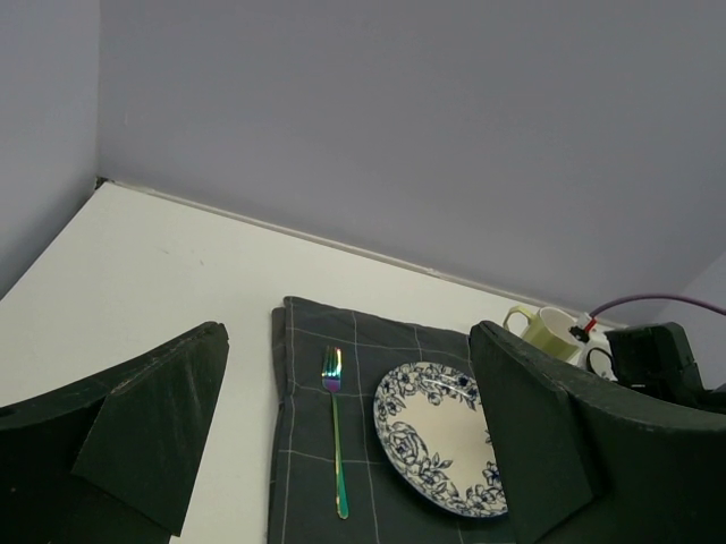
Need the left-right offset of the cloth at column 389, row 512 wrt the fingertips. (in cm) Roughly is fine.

My estimate is 3 cm to the right.

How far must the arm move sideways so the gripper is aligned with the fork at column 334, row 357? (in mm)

Something like 36 mm to the left.

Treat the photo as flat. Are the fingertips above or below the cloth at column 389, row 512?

In the photo, the fingertips are above the cloth at column 389, row 512.

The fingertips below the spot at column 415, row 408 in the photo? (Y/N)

N.

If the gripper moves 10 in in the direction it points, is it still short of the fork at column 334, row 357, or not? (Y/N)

N

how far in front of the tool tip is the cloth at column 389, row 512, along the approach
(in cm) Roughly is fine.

2 cm from the fingertips.

